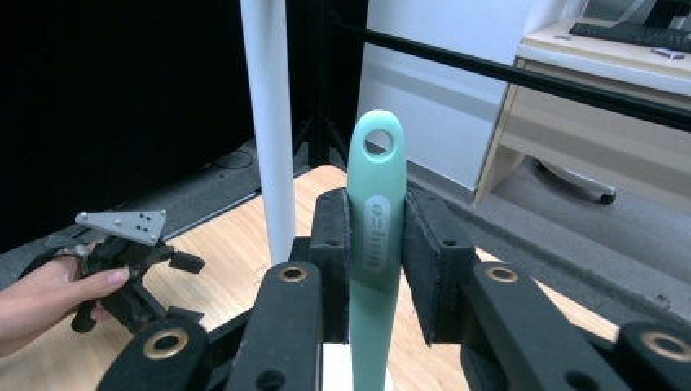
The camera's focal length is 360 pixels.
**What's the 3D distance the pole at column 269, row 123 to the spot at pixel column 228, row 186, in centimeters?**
My estimate is 161.7 cm.

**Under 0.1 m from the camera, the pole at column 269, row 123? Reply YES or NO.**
NO

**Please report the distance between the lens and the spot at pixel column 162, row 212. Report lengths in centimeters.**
Around 39.7 cm.

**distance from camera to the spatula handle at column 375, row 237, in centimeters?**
Depth: 10.6 cm.

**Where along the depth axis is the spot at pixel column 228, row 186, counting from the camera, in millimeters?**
It's 1705 mm away.

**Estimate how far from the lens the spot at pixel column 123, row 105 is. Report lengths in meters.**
Somewhere near 1.234 m.

